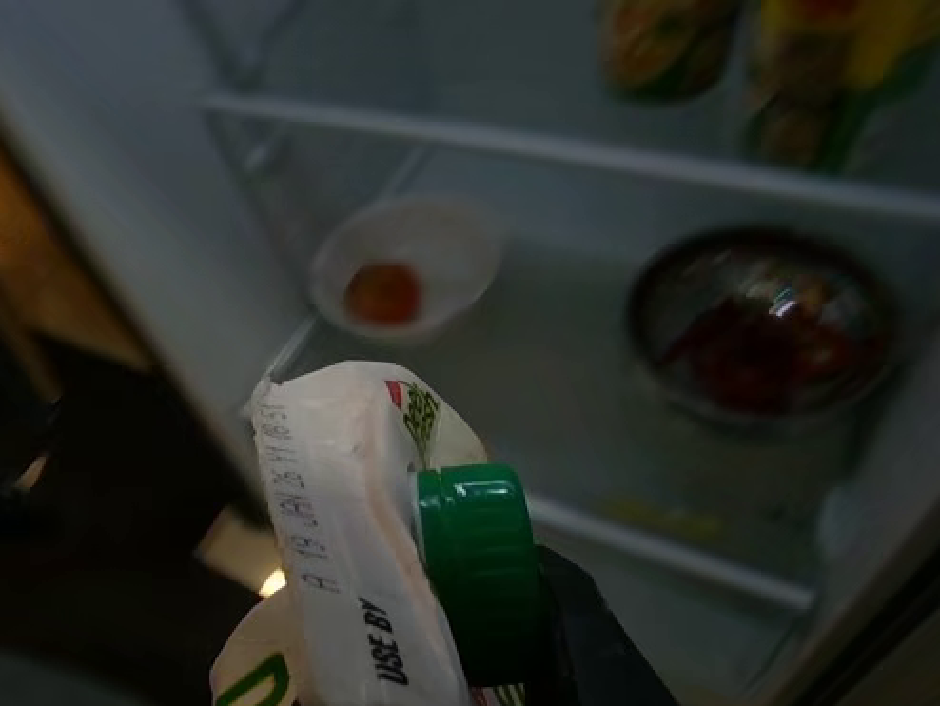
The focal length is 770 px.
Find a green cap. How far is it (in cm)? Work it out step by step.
Position in the image: (474, 531)
Edges: (464, 466), (500, 684)
Size in pixels = sqrt((500 - 464)^2 + (684 - 466)^2) = 221 px
Actual size: about 2.5 cm
Depth = focal length * actual size / size in pixels = 770 * 2.5 / 221 = 8.7 cm
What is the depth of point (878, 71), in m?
0.299
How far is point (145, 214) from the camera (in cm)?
50.6
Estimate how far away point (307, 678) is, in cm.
6.6
